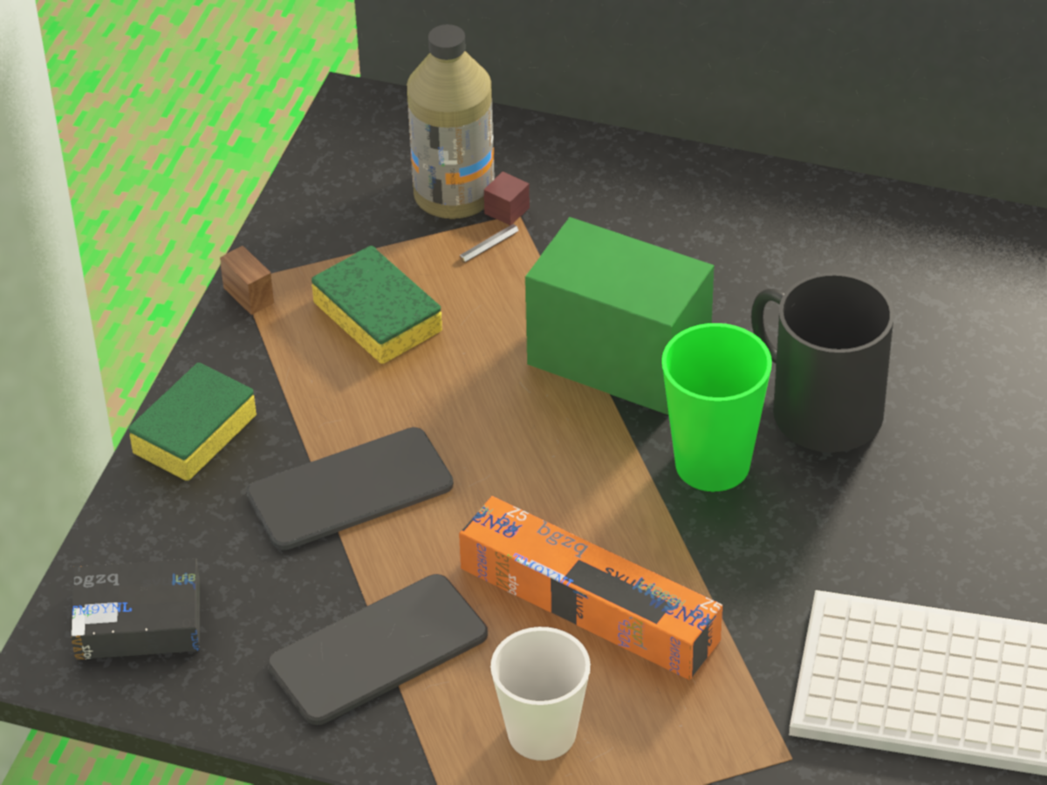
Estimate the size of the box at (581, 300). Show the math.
Actual size ≈ 13.0 cm
Edges: (525, 281), (676, 334)
Apparent size = sqrt((676 - 525)^2 + (334 - 281)^2) = 160 px
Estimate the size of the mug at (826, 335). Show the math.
Actual size ≈ 13.9 cm
Edges: (812, 275), (854, 447)
Apparent size = sqrt((854 - 812)^2 + (447 - 275)^2) = 177 px
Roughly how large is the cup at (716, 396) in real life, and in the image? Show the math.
Actual size ≈ 13.1 cm
Edges: (716, 324), (716, 490)
Apparent size = 490 - 324 = 166 px
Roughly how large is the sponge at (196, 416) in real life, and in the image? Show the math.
Actual size ≈ 9.4 cm
Edges: (150, 462), (234, 380)
Apparent size = sqrt((234 - 150)^2 + (462 - 380)^2) = 117 px
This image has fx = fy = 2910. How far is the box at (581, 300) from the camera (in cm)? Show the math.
Distance from the camera = focal length * actual size / apparent size = 2910 * 13.0 / 160 = 236.4 cm
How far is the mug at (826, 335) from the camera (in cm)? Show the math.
Distance from the camera = focal length * actual size / apparent size = 2910 * 13.9 / 177 = 228.5 cm
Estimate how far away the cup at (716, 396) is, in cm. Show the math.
Distance from the camera = focal length * actual size / apparent size = 2910 * 13.1 / 166 = 229.6 cm
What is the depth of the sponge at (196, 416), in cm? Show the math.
Distance from the camera = focal length * actual size / apparent size = 2910 * 9.4 / 117 = 233.8 cm
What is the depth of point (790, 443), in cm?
229.4
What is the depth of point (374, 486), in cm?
225.8
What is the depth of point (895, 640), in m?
2.13
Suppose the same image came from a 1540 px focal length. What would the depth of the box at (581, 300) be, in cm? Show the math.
Distance from the camera = focal length * actual size / apparent size = 1540 * 13.0 / 160 = 125.1 cm
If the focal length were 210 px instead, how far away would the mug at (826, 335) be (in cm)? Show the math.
Distance from the camera = focal length * actual size / apparent size = 210 * 13.9 / 177 = 16.5 cm
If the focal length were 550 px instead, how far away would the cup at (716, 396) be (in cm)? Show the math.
Distance from the camera = focal length * actual size / apparent size = 550 * 13.1 / 166 = 43.4 cm
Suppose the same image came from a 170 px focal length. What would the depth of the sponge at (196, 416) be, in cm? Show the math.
Distance from the camera = focal length * actual size / apparent size = 170 * 9.4 / 117 = 13.7 cm
